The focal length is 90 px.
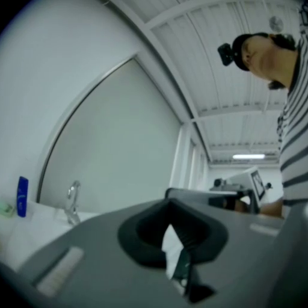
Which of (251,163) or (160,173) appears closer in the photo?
(160,173)

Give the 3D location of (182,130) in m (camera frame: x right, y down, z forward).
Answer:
(0.596, -0.509, 1.814)

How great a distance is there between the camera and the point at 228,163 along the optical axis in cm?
318.8

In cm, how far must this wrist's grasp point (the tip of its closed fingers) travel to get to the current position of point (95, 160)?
73.4

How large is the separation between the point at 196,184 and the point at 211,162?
2.195m

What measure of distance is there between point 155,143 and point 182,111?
3.087ft

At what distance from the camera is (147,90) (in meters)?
1.106

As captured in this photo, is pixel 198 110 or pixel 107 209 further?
pixel 198 110

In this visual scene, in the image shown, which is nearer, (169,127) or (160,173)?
(160,173)

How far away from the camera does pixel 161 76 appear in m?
1.111

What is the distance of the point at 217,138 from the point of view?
238.4 cm

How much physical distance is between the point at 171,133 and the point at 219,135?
1.783m

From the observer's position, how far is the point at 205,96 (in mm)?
1418

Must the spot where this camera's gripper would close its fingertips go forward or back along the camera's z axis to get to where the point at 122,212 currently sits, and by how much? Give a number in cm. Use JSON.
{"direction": "back", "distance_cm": 3.4}

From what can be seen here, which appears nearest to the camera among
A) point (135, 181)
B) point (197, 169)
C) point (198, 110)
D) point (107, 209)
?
point (107, 209)

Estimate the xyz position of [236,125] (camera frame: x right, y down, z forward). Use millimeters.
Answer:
(2027, -736, 1659)

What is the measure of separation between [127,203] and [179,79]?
181.3 centimetres

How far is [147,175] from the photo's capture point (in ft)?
3.549

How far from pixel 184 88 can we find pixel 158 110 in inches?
24.21

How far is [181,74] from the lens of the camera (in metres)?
1.190

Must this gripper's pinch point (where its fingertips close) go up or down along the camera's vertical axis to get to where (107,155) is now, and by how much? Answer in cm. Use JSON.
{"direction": "up", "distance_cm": 4.1}

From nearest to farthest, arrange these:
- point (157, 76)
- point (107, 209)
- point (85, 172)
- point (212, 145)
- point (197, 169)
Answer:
1. point (85, 172)
2. point (107, 209)
3. point (157, 76)
4. point (197, 169)
5. point (212, 145)

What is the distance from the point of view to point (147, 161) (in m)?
1.094

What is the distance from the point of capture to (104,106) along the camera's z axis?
0.711 meters

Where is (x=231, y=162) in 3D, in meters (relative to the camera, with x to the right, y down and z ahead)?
(3.368, 0.392, 3.076)

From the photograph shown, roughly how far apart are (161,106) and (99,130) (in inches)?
40.32

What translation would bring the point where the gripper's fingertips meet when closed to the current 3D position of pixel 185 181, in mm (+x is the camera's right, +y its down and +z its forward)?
(707, 614, 1883)
